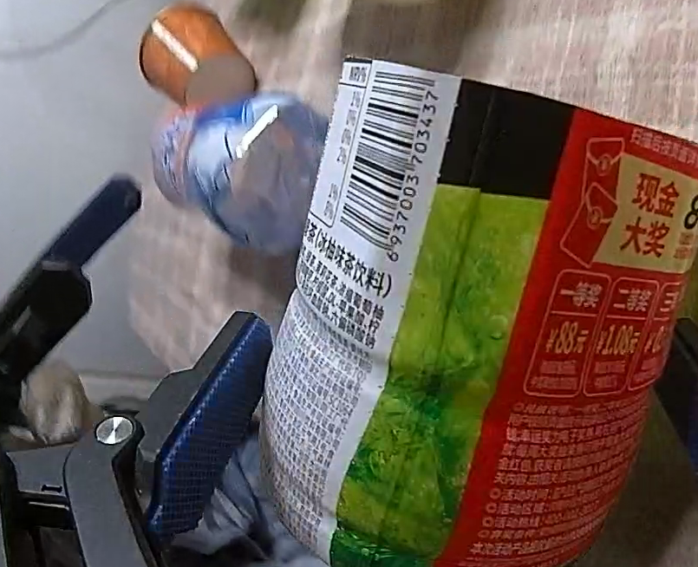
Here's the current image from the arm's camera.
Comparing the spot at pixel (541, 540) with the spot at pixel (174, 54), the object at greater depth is the spot at pixel (174, 54).
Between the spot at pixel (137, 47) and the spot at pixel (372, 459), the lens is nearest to the spot at pixel (372, 459).
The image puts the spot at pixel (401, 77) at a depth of 69 mm.
